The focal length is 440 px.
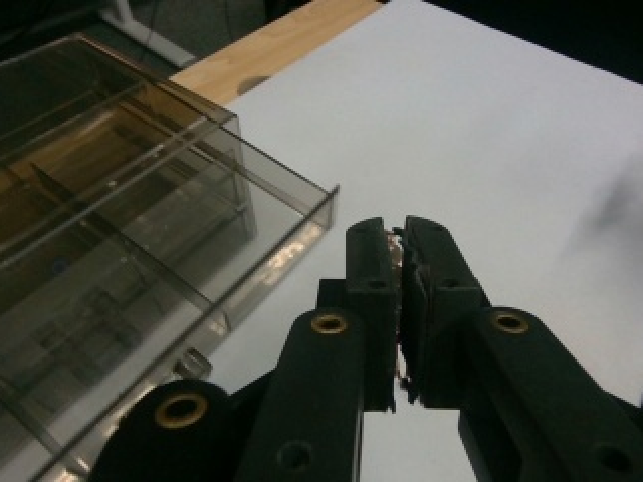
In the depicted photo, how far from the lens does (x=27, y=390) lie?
0.213m

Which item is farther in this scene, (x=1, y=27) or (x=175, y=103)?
(x=1, y=27)

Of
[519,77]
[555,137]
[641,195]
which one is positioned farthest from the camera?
[519,77]

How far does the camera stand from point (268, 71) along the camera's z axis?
47.6 cm

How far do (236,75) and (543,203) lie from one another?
333mm

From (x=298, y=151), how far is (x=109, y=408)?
262mm

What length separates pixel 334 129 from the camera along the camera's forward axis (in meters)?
0.389

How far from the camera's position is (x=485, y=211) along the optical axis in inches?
13.12

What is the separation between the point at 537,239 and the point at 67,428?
32.2 cm

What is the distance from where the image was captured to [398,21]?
1.670ft

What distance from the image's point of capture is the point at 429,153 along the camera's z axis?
0.372 m

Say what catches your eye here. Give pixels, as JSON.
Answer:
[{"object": "box", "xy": [77, 211]}]

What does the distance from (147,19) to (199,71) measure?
1.632m

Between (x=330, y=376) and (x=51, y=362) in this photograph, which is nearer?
(x=330, y=376)

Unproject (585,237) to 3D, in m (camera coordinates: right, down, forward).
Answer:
(0.202, -0.002, 0.319)

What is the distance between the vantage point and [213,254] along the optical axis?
0.281m

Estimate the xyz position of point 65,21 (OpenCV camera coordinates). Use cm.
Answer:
(-98.6, -85.1, 174.9)

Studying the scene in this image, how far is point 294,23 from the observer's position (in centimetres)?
53.8
